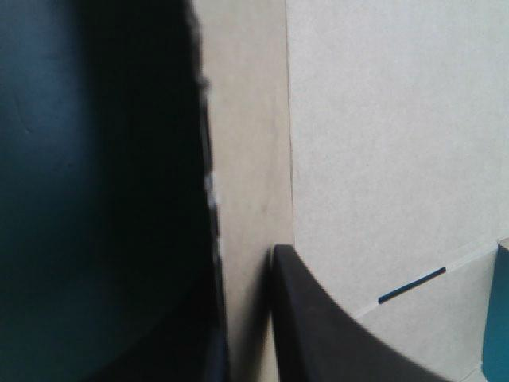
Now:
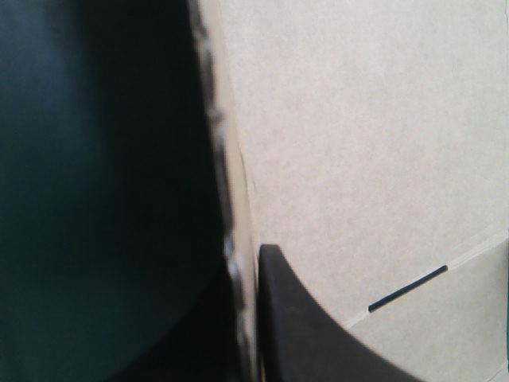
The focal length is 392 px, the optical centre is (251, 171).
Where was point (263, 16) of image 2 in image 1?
[323, 21]
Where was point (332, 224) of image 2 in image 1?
[356, 217]
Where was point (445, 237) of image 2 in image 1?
[446, 241]
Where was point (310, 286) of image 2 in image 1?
[333, 273]
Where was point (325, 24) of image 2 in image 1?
[370, 35]
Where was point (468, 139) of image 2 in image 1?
[471, 153]
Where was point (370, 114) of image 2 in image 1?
[397, 121]
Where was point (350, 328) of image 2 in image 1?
[361, 317]
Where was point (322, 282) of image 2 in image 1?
[343, 270]
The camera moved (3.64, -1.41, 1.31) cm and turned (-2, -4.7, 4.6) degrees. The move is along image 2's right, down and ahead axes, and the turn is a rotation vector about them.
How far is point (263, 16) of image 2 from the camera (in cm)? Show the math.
In image 1: (323, 21)
Lens distortion: small
Without the rotation = (323, 21) rotated by (2, 4.7, -4.6) degrees = (345, -5)
Parallax in x = 345 - 263 = 82 px
Pixels from centre = 345 - 251 = 94 px
Depth = (focal length × move right - pixels from centre × move ahead) / parallax = (392 × 3.64 - 94 × 1.31) / 82 = (1426.88 - 123.14) / 82 = 1303.74 / 82 = 15.9 cm
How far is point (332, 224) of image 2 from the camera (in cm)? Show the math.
In image 1: (356, 217)
Lens distortion: small
Without the rotation = (356, 217) rotated by (2, 4.7, -4.6) degrees = (394, 194)
Parallax in x = 394 - 332 = 62 px
Pixels from centre = 394 - 251 = 143 px
Depth = (focal length × move right - pixels from centre × move ahead) / parallax = (392 × 3.64 - 143 × 1.31) / 62 = (1426.88 - 187.33) / 62 = 1239.55 / 62 = 20.0 cm
